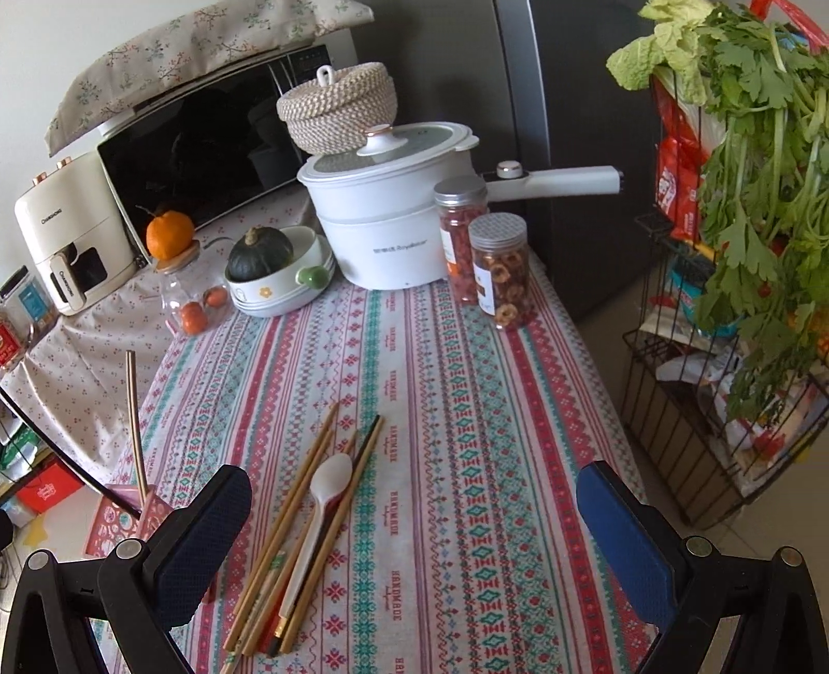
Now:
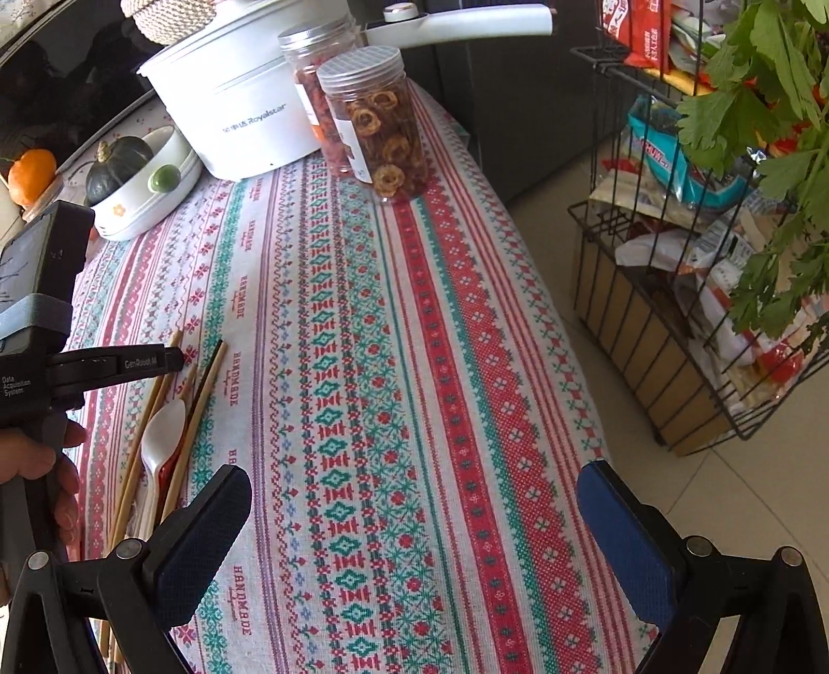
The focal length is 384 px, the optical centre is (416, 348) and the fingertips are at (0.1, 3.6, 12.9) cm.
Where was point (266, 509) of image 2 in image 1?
[423, 531]
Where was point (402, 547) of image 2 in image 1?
[521, 551]
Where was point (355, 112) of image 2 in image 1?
[493, 265]
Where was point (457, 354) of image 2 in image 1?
[556, 436]
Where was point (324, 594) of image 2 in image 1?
[465, 585]
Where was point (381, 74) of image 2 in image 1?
[515, 243]
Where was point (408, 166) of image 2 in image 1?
[519, 304]
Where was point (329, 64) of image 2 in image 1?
[475, 224]
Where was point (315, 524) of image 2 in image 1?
[461, 539]
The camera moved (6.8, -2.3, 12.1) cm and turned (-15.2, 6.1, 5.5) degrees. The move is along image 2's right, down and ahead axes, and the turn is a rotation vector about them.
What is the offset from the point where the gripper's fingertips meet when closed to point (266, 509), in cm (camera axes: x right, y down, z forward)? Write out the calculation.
In image 1: (423, 531)
Lens distortion: too large to triangulate
Depth by eye ≈ 19.0 cm
Right of the camera ≈ -8.4 cm
Down from the camera ≈ 9.0 cm
Offset = (right, down, depth) - fingertips = (-8.4, 9.0, 19.0) - (0.1, 3.6, 12.9) = (-8.5, 5.4, 6.1) cm
Is that point where the fingertips would close? no
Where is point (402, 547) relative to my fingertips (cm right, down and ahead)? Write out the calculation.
In image 1: (521, 551)
Lens distortion: too large to triangulate
Depth by eye ≈ 16.7 cm
Right of the camera ≈ -0.7 cm
Down from the camera ≈ 9.5 cm
Offset = (right, down, depth) - fingertips = (-0.7, 9.5, 16.7) - (0.1, 3.6, 12.9) = (-0.8, 5.9, 3.8) cm
Is that point where the fingertips would close? no
